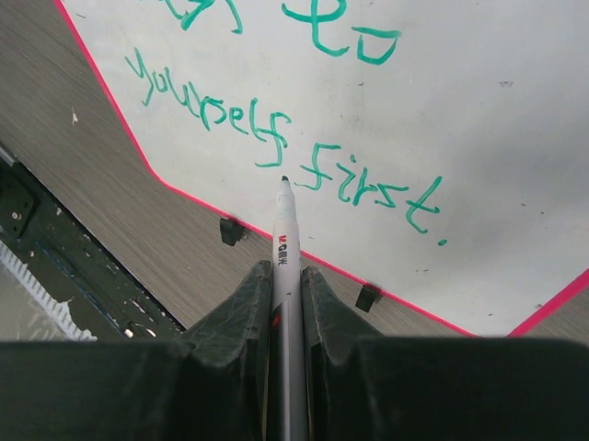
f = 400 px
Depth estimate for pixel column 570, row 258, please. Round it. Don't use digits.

Nineteen centimetres.

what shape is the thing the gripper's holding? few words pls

Long, thin and pointed

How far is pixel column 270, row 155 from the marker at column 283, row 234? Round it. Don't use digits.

Twelve centimetres.

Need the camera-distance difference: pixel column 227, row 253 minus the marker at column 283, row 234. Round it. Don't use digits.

Twenty-six centimetres.

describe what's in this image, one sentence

A black gripper holds a white pen or marker over a pink-edged whiteboard with green handwriting that includes the words "yourself first."

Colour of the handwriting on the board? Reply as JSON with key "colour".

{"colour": "green"}

